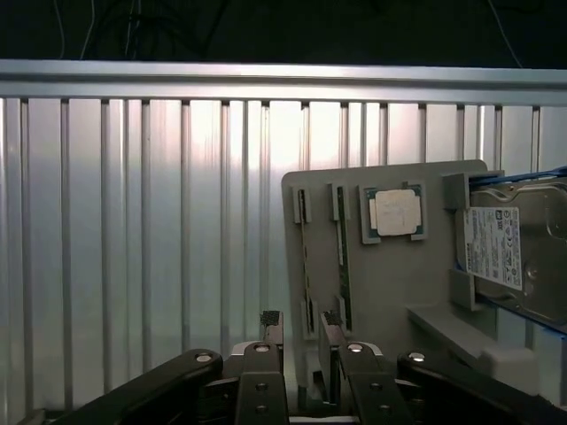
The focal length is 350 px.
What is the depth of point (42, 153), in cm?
34.5
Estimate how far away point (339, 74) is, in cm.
34.9
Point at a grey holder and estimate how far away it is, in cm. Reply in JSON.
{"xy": [390, 302], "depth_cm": 34.9}
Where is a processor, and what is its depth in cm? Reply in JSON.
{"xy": [393, 213], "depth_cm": 33.3}
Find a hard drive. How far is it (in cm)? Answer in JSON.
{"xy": [510, 248], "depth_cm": 26.2}
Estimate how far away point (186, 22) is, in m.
1.154
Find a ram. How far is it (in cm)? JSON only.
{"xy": [305, 258], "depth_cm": 34.2}
